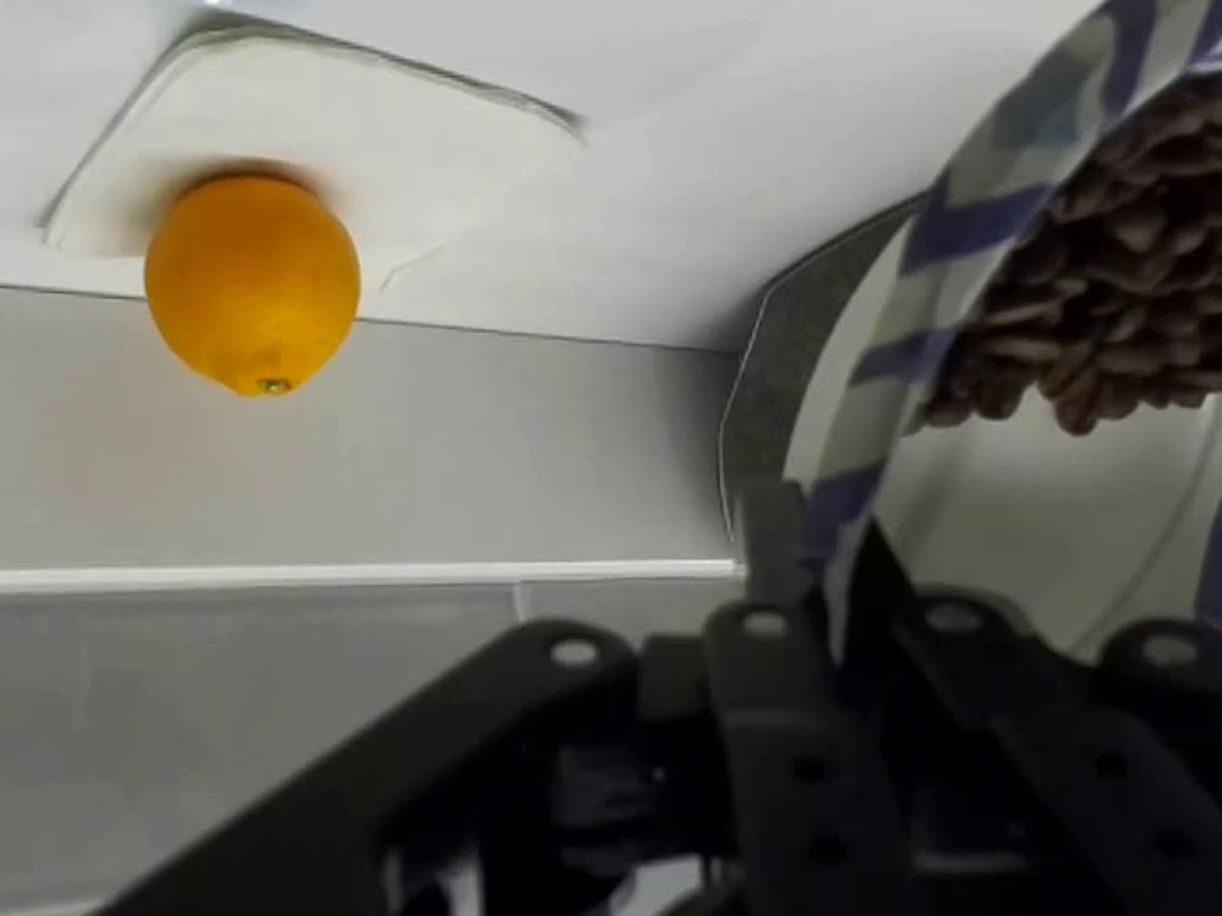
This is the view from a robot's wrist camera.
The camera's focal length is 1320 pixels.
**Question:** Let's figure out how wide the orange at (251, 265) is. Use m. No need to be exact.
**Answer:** around 0.06 m

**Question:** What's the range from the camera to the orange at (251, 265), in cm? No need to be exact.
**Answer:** around 38 cm

